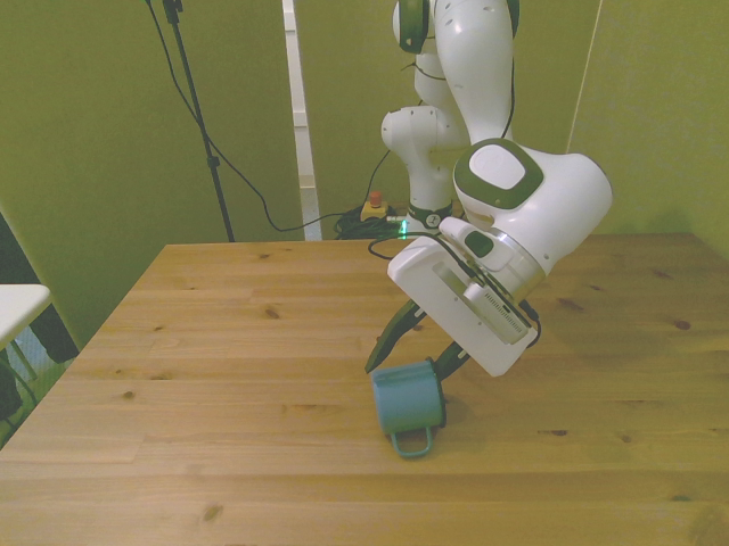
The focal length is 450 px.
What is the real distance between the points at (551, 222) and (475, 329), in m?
0.146
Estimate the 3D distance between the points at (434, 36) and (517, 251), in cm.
46.9
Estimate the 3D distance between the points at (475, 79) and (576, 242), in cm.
28.5
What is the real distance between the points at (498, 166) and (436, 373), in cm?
25.3
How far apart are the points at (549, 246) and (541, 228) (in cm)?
2.2
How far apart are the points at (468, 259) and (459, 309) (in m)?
0.062
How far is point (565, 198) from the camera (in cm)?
48.5
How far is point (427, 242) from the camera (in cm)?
48.7
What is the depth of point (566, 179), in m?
0.492
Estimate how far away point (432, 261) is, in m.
0.495
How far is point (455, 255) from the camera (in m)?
0.489
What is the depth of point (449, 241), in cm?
48.5
